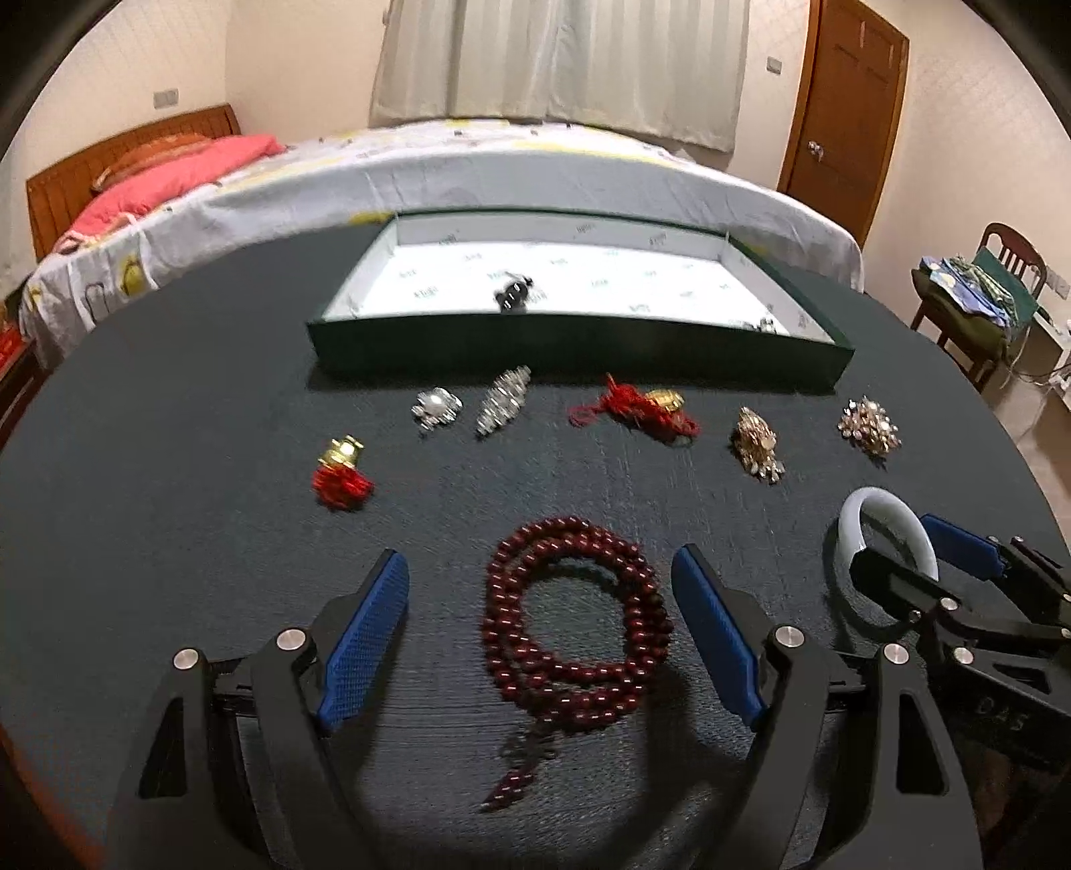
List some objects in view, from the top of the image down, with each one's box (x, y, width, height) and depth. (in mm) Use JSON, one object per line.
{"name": "bed", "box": [20, 105, 843, 264], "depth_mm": 451}
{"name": "black bead ornament", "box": [495, 276, 38, 37], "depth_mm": 242}
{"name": "silver pearl brooch", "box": [476, 366, 55, 71], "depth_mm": 183}
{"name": "red gold tassel charm", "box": [570, 375, 129, 68], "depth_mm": 180}
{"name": "silver pearl brooch", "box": [412, 387, 51, 45], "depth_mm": 179}
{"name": "gold crystal brooch", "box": [731, 407, 54, 77], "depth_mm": 173}
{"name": "red gold tassel charm", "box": [312, 436, 62, 73], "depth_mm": 140}
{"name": "dark red bead bracelet", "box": [481, 516, 192, 294], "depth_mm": 101}

